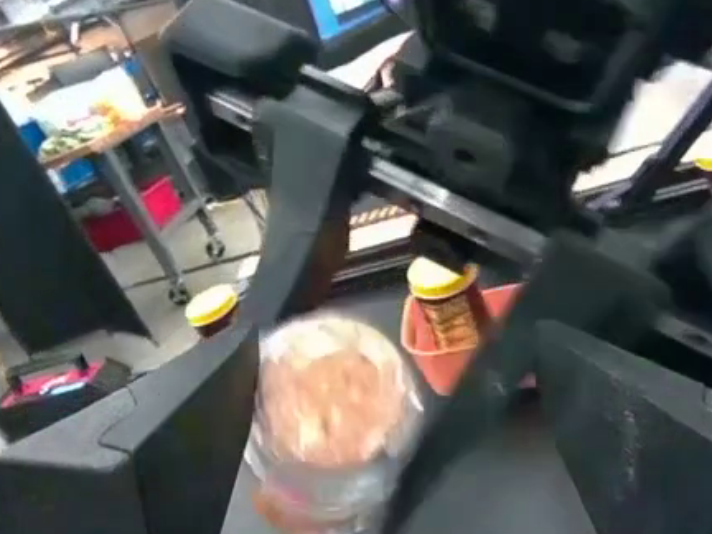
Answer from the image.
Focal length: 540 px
Question: Check whether the yellow-lidded jar near <210, 310> sits less than 0.21 m away from the jaw tips. True or false?
Answer: false

